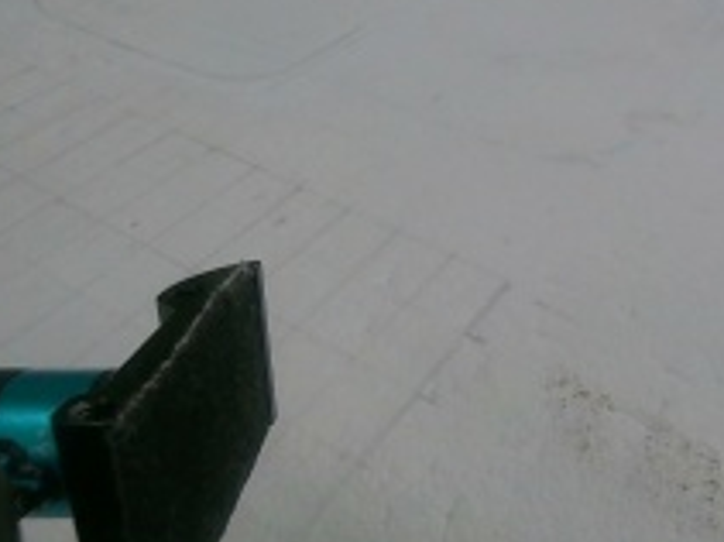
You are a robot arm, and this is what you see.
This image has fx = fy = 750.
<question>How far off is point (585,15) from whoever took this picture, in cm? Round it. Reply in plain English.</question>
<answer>In this image, the depth of point (585,15) is roughly 34 centimeters.</answer>
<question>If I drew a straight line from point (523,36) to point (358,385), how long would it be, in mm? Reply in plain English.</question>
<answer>The distance separating point (523,36) and point (358,385) is roughly 202 millimeters.</answer>
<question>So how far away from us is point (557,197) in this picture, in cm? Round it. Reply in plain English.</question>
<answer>The estimated depth of point (557,197) from the camera is 24 centimeters.</answer>
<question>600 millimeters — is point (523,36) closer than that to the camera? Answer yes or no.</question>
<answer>yes</answer>
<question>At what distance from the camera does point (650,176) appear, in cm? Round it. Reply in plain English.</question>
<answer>From where the picture was taken, point (650,176) is about 25 centimeters away.</answer>
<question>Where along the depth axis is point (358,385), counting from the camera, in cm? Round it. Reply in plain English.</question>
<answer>Relative to the camera, point (358,385) sits at a depth of 19 centimeters.</answer>
